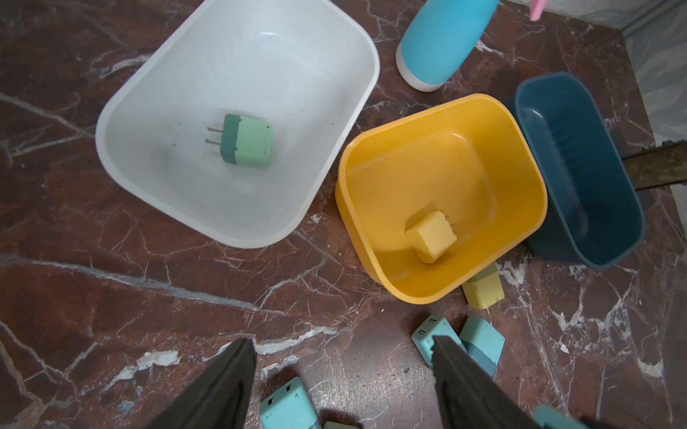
What depth does the camera see the spot at pixel (82, 53) at?
23.4 centimeters
how far is it the spot at pixel (366, 381) to the spot at pixel (407, 14)
47.1 centimeters
Depth-wise, how much farther is the spot at pixel (407, 14) than the spot at pixel (538, 403)?
5.8 centimeters
Any idea how far the spot at pixel (420, 389) is from the spot at pixel (608, 379)?
31.4 centimeters
Given 60 centimeters, is the spot at pixel (420, 389) nearer the camera than that? True or false?
true
is the spot at pixel (159, 132) closer than 50 centimeters to the camera
True or false?
true
